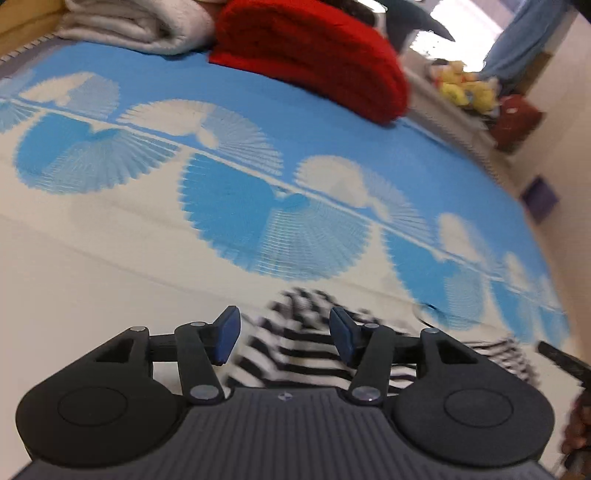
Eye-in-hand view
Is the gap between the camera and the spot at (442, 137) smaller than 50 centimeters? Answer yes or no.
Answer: No.
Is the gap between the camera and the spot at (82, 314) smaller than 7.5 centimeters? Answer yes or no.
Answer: No.
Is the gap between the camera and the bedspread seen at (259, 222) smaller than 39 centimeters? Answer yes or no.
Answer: Yes.
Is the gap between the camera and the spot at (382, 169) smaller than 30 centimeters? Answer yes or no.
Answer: No.
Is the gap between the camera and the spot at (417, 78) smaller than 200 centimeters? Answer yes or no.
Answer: Yes.
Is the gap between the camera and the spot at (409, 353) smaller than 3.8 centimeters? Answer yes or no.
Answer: No.
